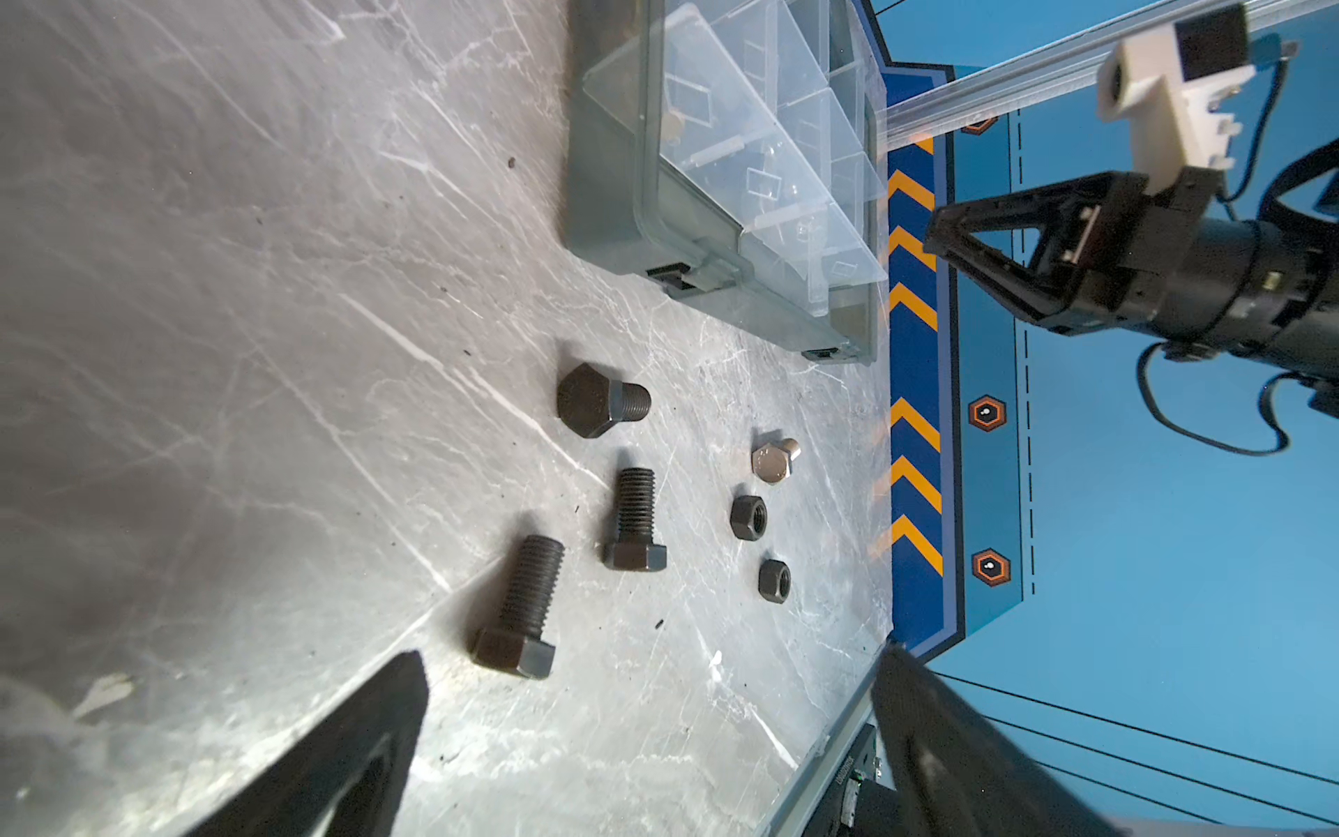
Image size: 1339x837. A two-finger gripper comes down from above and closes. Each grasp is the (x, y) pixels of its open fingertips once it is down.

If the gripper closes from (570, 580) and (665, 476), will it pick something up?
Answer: Yes

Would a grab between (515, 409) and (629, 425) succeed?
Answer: Yes

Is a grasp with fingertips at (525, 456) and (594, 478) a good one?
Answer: No

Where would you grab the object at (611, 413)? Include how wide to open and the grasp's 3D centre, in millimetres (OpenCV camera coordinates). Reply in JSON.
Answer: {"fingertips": [[520, 350], [625, 440]], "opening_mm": 63, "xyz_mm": [-29, -3, 184]}

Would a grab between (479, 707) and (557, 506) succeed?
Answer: Yes

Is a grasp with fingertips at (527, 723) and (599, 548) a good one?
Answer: No

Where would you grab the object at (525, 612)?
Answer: [[469, 578], [554, 613]]

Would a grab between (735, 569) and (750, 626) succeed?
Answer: No

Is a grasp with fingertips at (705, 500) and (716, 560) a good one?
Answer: No

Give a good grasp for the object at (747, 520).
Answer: [[739, 557], [746, 477]]

